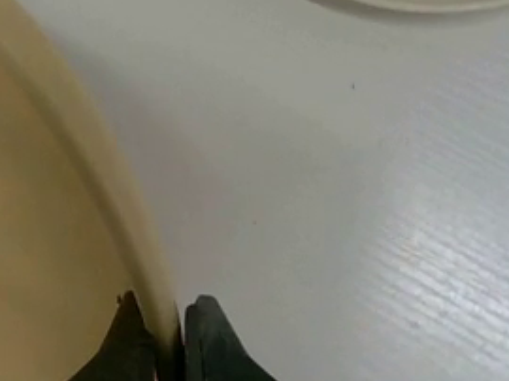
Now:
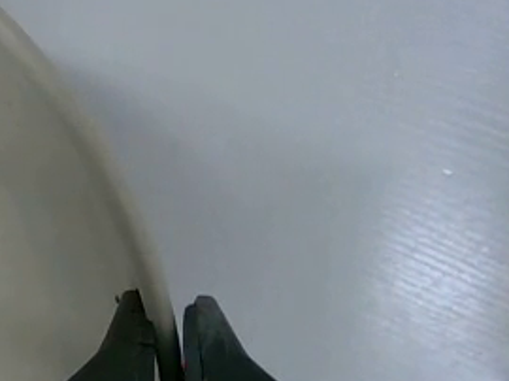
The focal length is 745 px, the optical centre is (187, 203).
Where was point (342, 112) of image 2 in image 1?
out of view
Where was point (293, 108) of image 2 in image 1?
out of view
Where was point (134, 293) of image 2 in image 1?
on the gripper
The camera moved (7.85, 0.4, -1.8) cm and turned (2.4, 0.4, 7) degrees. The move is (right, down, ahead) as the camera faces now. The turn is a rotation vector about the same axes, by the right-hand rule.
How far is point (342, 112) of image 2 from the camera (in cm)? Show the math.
Match in image 1: out of view, so can't triangulate
Depth ≈ 29.0 cm
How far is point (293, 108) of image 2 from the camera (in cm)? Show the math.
Match in image 1: out of view, so can't triangulate
Depth ≈ 29.3 cm
